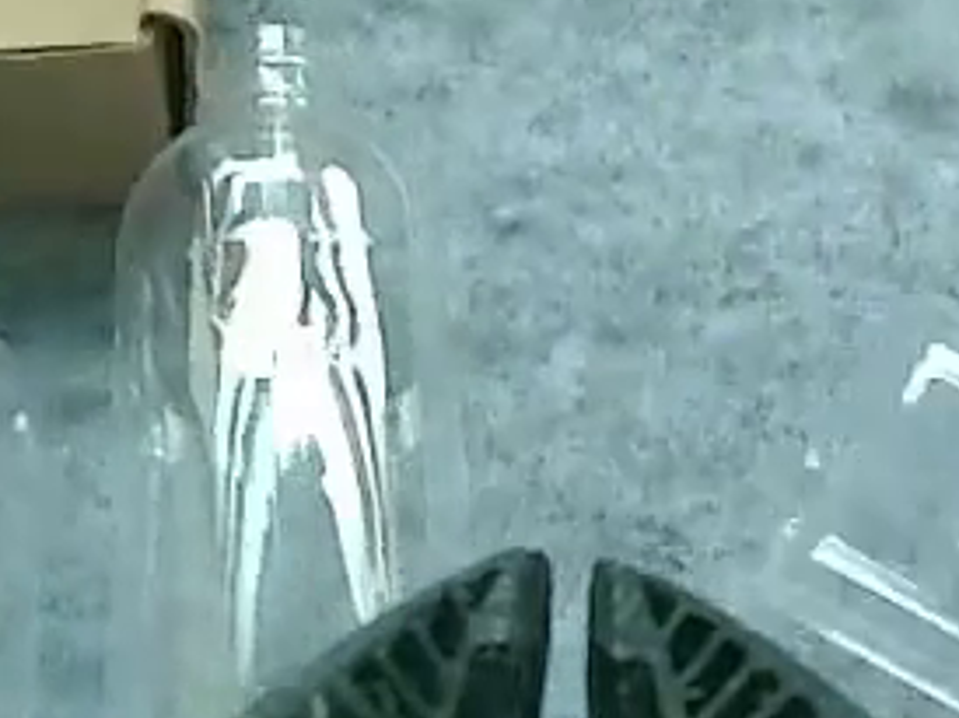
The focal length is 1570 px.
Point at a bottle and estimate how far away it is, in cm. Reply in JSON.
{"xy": [274, 330], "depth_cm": 22.3}
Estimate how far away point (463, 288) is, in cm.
23.2
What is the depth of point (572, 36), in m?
0.258
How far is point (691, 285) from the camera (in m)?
0.238
